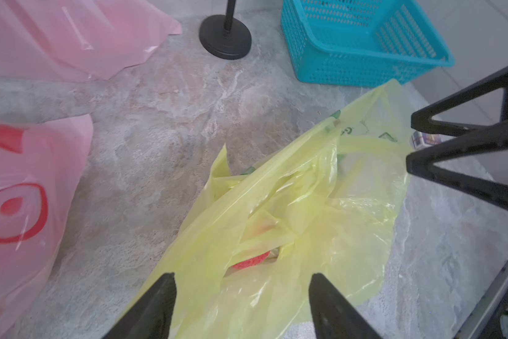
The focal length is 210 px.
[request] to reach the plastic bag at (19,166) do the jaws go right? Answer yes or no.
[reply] no
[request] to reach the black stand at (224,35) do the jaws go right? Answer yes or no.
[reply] no
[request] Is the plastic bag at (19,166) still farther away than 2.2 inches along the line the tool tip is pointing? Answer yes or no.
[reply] yes
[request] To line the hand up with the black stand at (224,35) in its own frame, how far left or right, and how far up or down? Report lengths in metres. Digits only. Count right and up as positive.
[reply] -0.042, 0.113
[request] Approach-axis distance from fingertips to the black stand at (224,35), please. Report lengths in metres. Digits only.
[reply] 0.426
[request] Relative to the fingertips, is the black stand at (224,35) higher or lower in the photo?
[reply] higher
